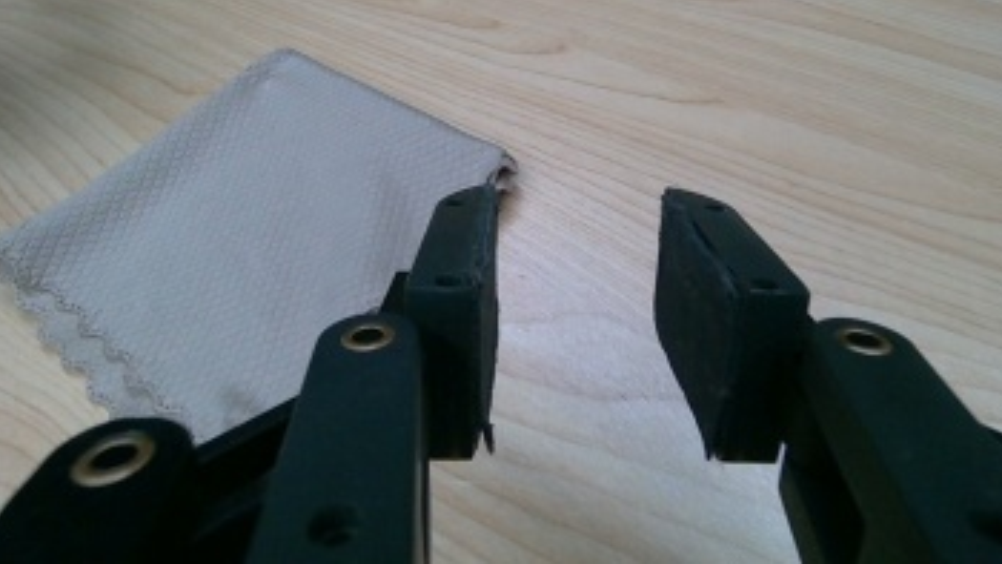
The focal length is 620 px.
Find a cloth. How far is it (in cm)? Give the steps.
Position in the image: (241, 236)
Opposite edges: (71, 364), (437, 120)
Apparent span = sqrt((437 - 71)**2 + (364 - 120)**2) = 440 px
Actual span ~ 13.5 cm
Depth = focal length * actual span / apparent span = 620 * 13.5 / 440 = 19.0 cm
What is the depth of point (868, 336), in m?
0.07
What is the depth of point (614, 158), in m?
0.21
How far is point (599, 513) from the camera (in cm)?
14.4
